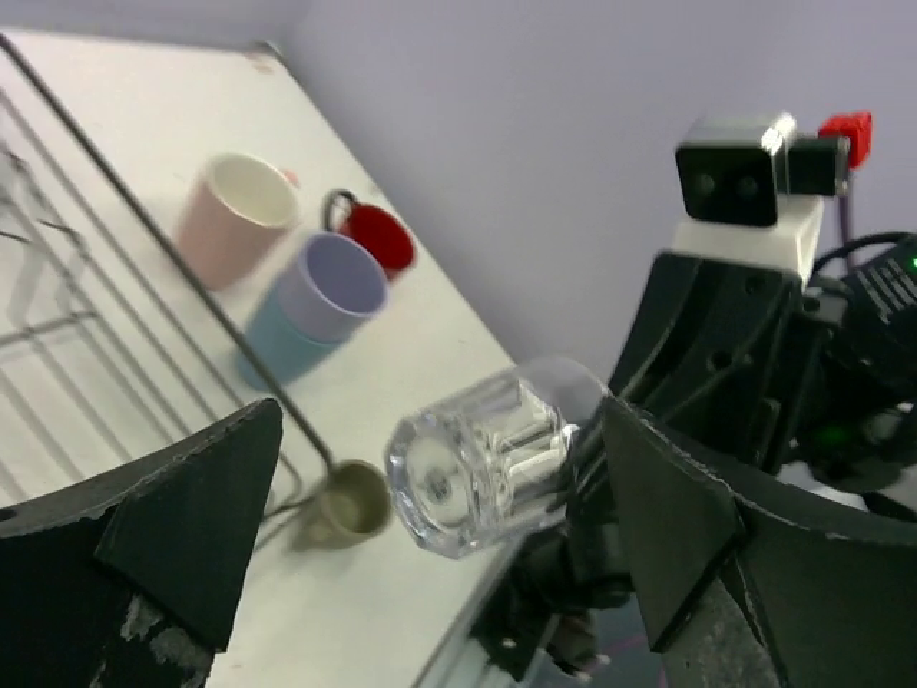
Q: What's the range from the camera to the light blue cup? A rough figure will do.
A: roughly 45 centimetres
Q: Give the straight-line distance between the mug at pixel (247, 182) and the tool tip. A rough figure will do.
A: roughly 44 centimetres
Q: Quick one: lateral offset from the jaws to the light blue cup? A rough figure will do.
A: 14 centimetres left
